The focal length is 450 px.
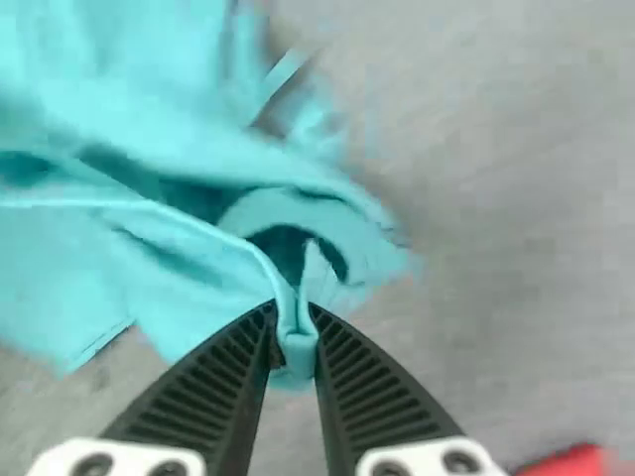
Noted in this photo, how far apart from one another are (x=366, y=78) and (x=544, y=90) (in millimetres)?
105

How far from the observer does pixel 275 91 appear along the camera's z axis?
0.231 meters

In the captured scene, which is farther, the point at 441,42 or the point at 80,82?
the point at 441,42

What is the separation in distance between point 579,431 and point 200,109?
1.065 ft

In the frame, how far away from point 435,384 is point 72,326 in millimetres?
214

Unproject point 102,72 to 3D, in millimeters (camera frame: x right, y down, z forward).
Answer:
(-103, -76, 207)

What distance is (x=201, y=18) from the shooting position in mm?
209

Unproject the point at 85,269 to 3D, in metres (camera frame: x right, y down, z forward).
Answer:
(-0.121, 0.015, 0.225)

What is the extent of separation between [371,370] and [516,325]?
0.220 m

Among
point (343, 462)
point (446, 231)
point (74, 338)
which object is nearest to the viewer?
point (343, 462)

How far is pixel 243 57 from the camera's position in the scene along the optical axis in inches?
8.55

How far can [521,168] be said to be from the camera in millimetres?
268

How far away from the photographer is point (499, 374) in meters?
0.295

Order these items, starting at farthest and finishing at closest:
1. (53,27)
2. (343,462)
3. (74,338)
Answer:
(74,338)
(53,27)
(343,462)

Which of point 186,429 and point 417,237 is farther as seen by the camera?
point 417,237

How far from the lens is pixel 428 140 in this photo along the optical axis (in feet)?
0.839

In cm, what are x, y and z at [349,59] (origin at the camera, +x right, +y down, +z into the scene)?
(1.2, -9.5, 23.9)

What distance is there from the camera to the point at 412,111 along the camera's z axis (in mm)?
250

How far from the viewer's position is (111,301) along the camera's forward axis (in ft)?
0.755

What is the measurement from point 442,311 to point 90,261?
201mm

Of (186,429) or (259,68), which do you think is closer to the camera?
(186,429)

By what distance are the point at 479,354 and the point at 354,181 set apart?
0.459 ft

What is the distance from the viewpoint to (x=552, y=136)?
0.873 ft
